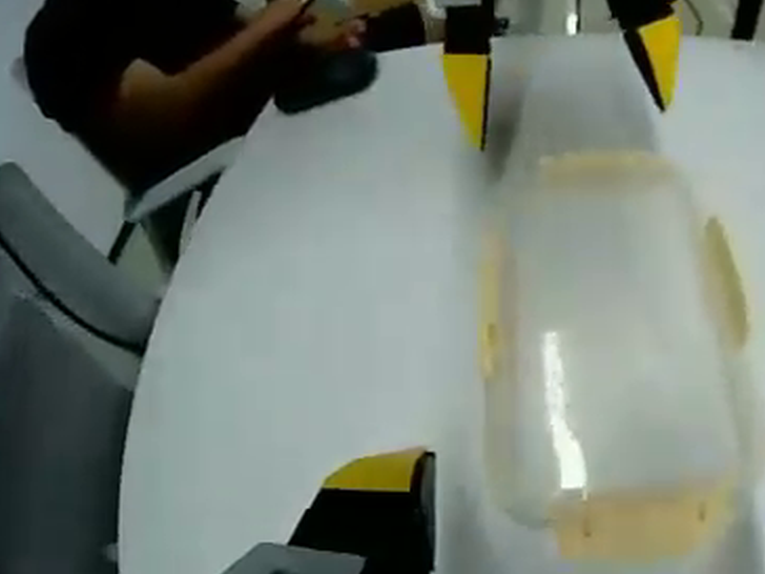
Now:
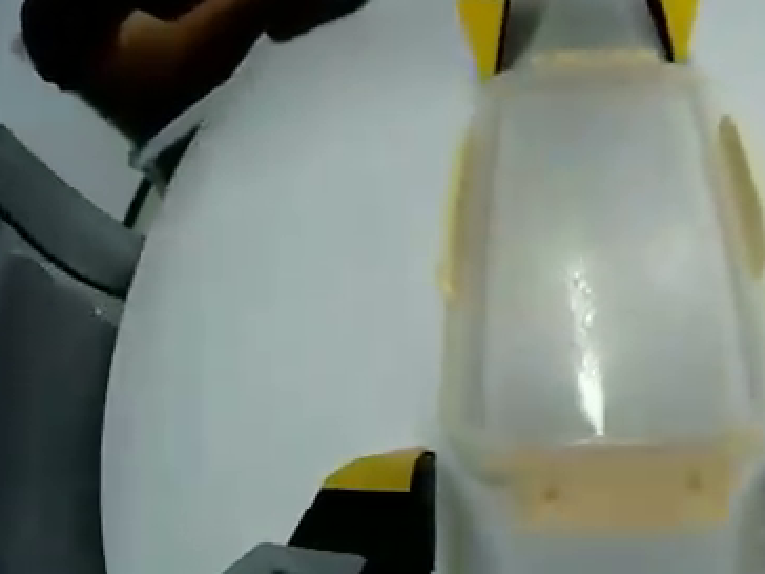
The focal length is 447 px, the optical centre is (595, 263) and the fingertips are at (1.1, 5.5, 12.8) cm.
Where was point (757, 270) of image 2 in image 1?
[740, 343]
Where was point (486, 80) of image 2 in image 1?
[475, 151]
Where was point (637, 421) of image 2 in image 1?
[646, 465]
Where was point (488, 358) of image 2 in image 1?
[519, 420]
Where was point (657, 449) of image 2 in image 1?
[664, 485]
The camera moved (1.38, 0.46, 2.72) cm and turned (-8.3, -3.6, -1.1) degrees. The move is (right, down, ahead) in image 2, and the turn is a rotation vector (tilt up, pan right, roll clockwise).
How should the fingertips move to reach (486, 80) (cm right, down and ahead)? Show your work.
Same point in image 1: (475, 151)
Lens distortion: too large to triangulate
Depth by eye ≈ 19.3 cm
Right of the camera ≈ -5.1 cm
Down from the camera ≈ -8.6 cm
From the fingertips = (right, down, depth) − fingertips = (-5.1, -8.6, 19.3) − (1.1, 5.5, 12.8) = (-6.2, -14.1, 6.5) cm
If I closed now, would that point be between the fingertips? no
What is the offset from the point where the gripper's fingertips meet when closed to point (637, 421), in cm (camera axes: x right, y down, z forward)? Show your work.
Same point in image 1: (646, 465)
Lens distortion: noticeable, but triangulation still works here
Without the rotation = (646, 465) rotated by (8.3, 3.6, 1.1) degrees = (668, 394)
Disparity in x = 668 − 637 = 31 px
Pixels from centre = 668 − 595 = 73 px
Depth = (focal length × move right − pixels from centre × move ahead) ÷ disparity = (447 × 1.38 − 73 × 2.72) ÷ 31 = (616.86 − 198.56) ÷ 31 = 418.3 ÷ 31 = 13.5 cm
Right of the camera ≈ 1.3 cm
Down from the camera ≈ 5.0 cm
From the fingertips = (right, down, depth) − fingertips = (1.3, 5.0, 13.5) − (1.1, 5.5, 12.8) = (0.2, -0.5, 0.7) cm
If I closed now, would that point be between the fingertips? maybe
